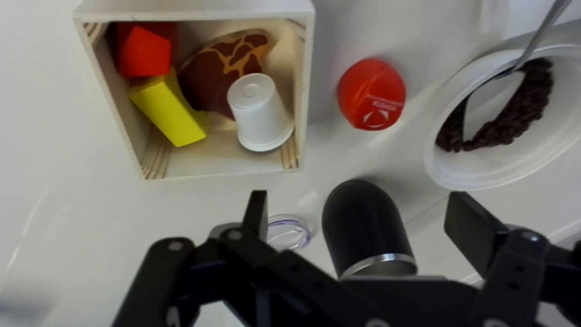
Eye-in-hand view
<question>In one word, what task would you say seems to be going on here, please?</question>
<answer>Sorting</answer>
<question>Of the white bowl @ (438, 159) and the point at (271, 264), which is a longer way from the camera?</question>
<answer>The white bowl @ (438, 159).</answer>
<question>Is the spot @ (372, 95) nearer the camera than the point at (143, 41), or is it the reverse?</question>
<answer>The point at (143, 41).</answer>
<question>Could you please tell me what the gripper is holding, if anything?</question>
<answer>Nothing that can be seen</answer>
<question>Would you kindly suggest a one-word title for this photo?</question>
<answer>Tabletop</answer>
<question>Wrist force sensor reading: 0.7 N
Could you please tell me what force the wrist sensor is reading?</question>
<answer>0.7 N</answer>
